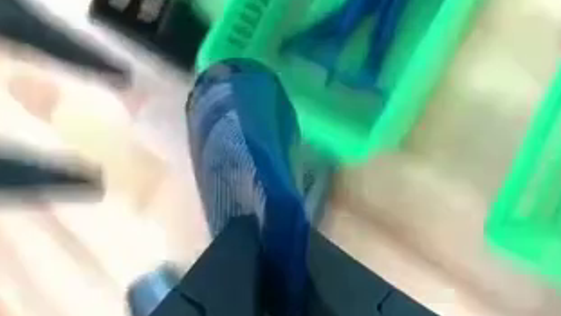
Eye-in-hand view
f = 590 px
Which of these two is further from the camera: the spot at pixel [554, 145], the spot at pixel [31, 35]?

The spot at pixel [554, 145].

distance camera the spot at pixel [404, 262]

About 299 millimetres.

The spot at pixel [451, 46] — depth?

About 287 millimetres.

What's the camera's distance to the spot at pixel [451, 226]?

About 290 millimetres.

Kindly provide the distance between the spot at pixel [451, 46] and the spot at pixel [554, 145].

About 75 millimetres.

